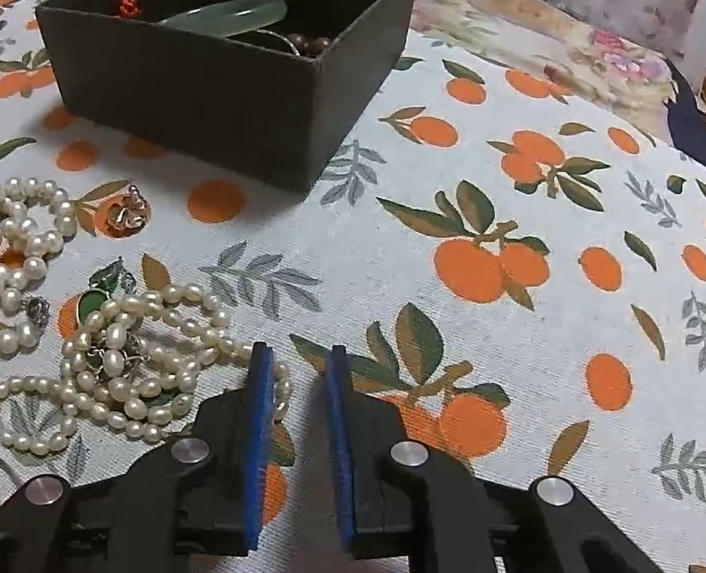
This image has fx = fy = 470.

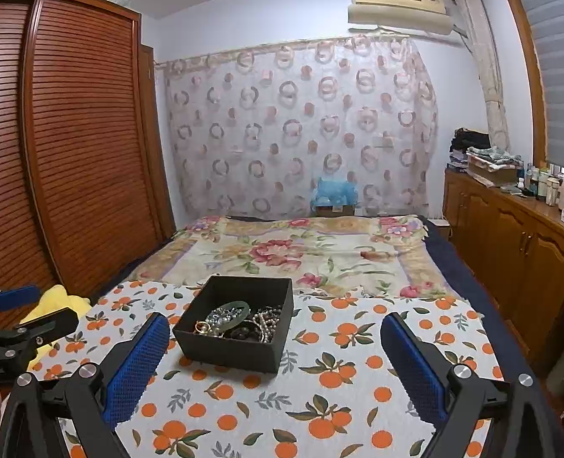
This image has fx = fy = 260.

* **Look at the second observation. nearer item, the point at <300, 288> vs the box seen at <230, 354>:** the box seen at <230, 354>
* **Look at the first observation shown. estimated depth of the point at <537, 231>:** 17.5cm
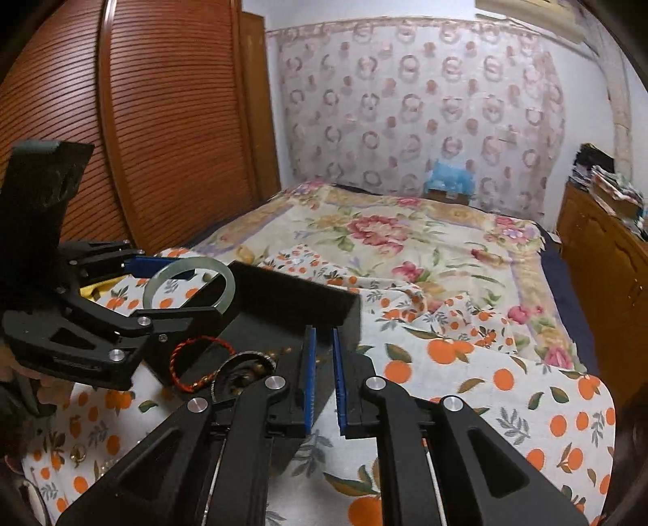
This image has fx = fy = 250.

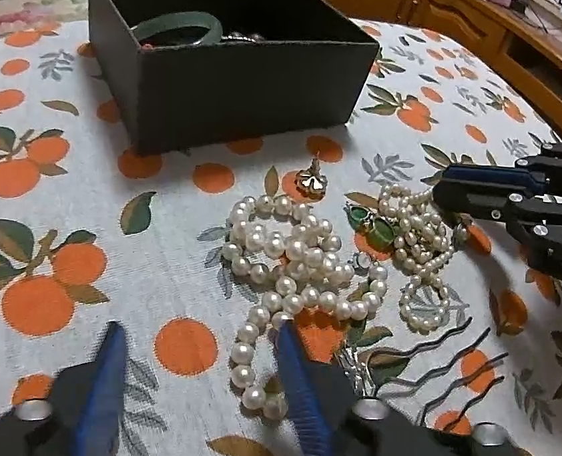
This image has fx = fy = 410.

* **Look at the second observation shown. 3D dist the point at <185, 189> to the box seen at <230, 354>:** 230.4cm
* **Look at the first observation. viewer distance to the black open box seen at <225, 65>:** 13.0cm
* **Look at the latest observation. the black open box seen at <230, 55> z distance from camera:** 15.9cm
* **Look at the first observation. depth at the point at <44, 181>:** 14.9cm
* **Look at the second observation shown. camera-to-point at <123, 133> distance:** 108.3cm
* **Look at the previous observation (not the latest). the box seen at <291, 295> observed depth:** 20.9cm
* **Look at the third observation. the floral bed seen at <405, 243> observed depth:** 89.6cm
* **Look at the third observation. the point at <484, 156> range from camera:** 139.9cm
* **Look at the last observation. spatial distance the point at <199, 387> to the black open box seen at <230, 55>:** 12.8cm
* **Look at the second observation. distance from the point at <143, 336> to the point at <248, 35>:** 243.3cm
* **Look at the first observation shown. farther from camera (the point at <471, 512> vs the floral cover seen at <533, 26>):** the floral cover seen at <533, 26>
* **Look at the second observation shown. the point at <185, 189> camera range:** 234.8cm
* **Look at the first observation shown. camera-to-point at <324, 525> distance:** 11.0cm
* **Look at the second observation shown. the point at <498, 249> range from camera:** 115.2cm
